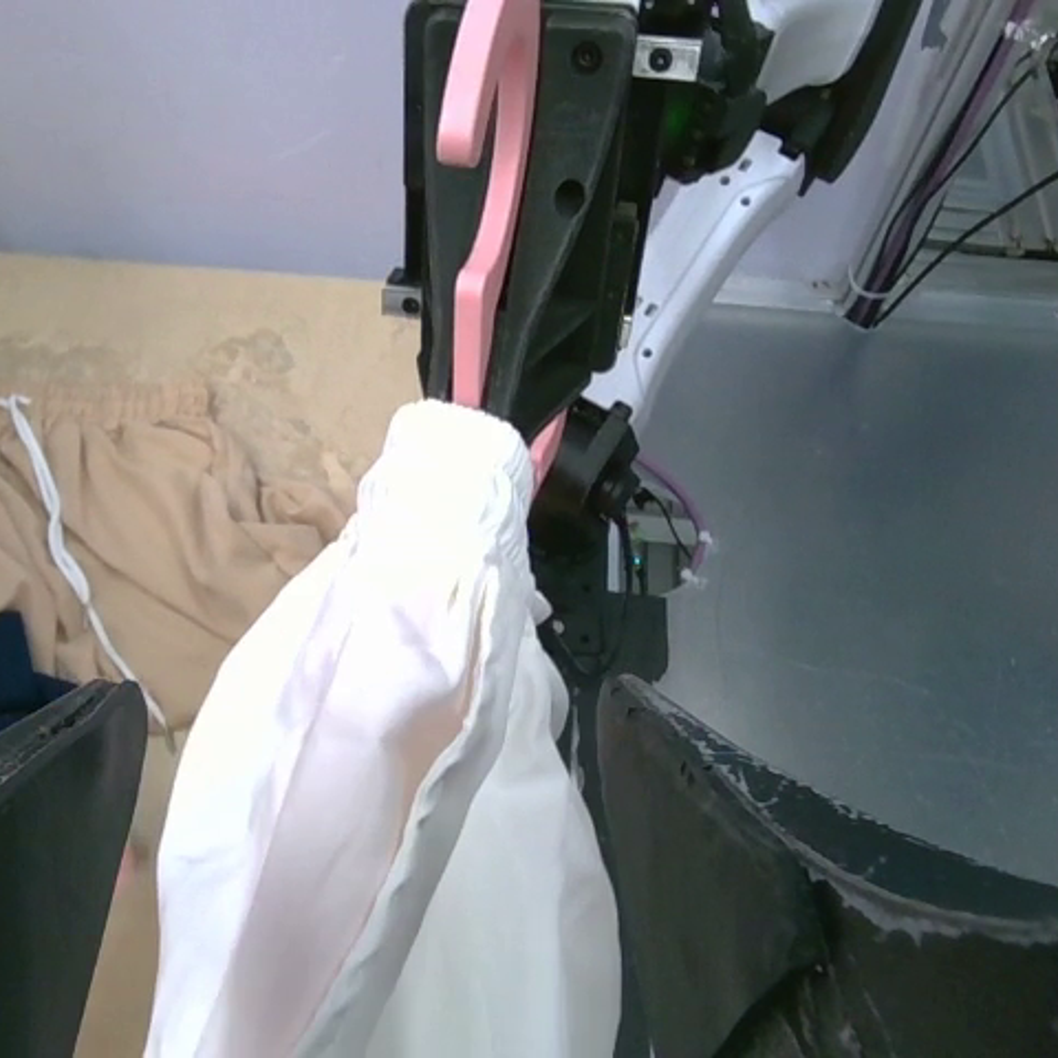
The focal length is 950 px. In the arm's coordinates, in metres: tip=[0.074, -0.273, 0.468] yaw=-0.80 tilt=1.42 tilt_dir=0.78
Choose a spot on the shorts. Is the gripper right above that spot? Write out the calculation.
Shorts: pixel (395, 750)
Spot straight below the gripper: (375, 752)
Gap right in the picture ~ 0.004 m
Gap up in the picture ~ 0.001 m
Picture right, in the arm's axes = (cos(yaw), sin(yaw)) = (cos(-0.80), sin(-0.80)) = (0.697, -0.717)
Picture up, in the arm's axes = (-sin(yaw), cos(yaw)) = (0.717, 0.697)
Move = gap right * picture right + gap up * picture up = 0.004 * (0.697, -0.717) + 0.001 * (0.717, 0.697) = (0.004, -0.002) m
Goal = tip + move = (0.074, -0.273) + (0.004, -0.002) = (0.078, -0.275) m
Distance to move = sqrt(0.004**2 + (-0.002)**2) = 0.004 m
Lined up (within 0.02 m)? 0.004 < 0.02, so yes
